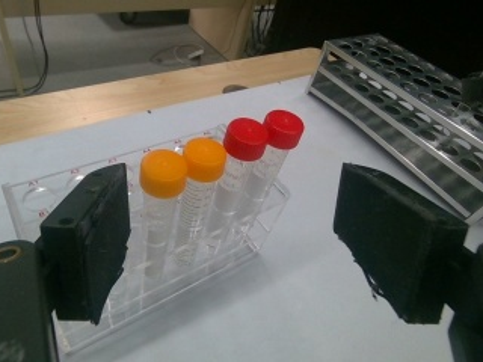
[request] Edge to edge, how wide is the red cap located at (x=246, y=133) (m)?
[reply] 0.02m
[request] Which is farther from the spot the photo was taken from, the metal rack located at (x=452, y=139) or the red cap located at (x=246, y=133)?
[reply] the metal rack
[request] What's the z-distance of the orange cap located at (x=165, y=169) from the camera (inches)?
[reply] 6in
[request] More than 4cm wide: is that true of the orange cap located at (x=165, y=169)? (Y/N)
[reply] N
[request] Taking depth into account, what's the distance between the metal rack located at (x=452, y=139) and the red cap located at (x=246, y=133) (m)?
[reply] 0.29m
